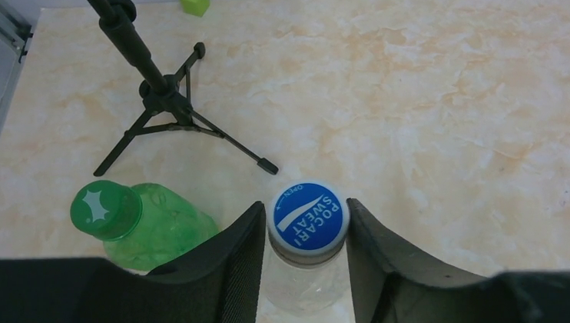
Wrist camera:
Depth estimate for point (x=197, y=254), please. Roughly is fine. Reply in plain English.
Close to 3 in.
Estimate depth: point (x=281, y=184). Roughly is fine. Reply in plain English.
Point (x=281, y=184) sits about 14 in away.
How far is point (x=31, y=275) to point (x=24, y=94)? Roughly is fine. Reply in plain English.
About 19 in, straight-line.
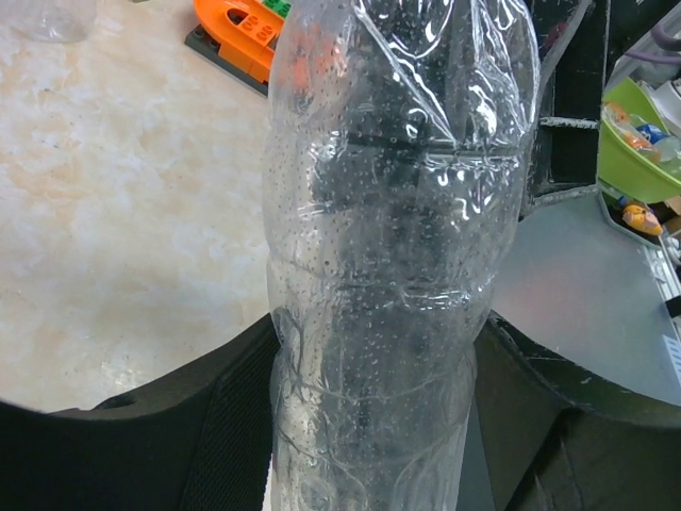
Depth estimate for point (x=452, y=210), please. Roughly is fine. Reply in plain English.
Close to 3 in.
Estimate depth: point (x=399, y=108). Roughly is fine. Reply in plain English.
Point (x=399, y=108) sits about 3 in away.
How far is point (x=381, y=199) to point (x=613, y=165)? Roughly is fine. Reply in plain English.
About 32 in, straight-line.
